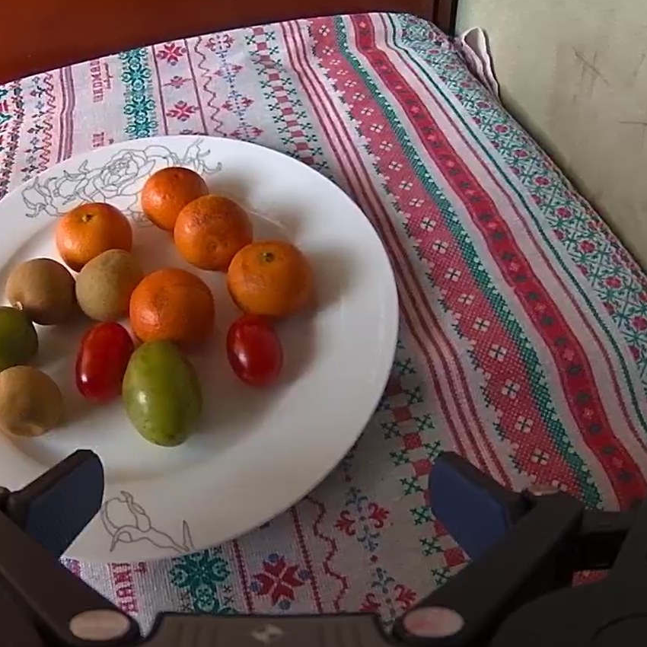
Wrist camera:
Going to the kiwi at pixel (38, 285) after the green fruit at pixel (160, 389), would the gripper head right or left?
Left

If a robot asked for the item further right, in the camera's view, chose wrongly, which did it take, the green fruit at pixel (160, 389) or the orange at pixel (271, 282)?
The green fruit

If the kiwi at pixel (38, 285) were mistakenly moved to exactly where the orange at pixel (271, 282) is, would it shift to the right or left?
Right

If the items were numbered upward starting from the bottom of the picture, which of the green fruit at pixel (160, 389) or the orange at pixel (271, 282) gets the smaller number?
The green fruit

